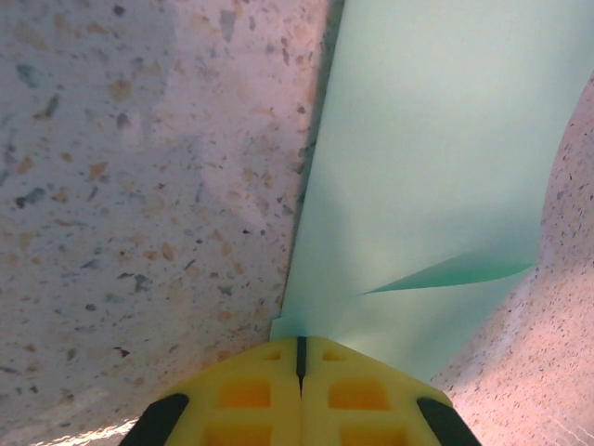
Measured left/right from the fingertips, the thin pale mint-green paper sheet at [452, 97] sits 4 cm to the right.
The up/down move of the end effector in its own frame that lines it up with the thin pale mint-green paper sheet at [452, 97] is 6 cm up.
Looking through the camera, the thin pale mint-green paper sheet at [452, 97] is about 9 cm away.
